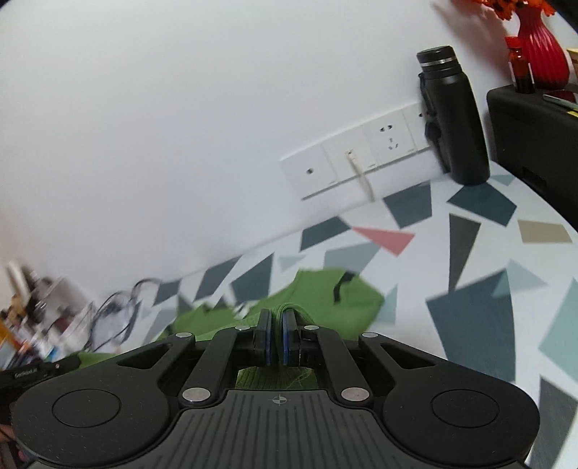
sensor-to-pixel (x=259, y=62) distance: 0.406 m
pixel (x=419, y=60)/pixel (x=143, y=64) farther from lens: pixel (x=143, y=64)
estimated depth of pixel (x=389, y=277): 0.368 m
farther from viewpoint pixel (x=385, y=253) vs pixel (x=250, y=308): pixel (x=250, y=308)
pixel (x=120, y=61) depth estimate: 0.400 m
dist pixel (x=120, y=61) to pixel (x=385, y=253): 0.647 m
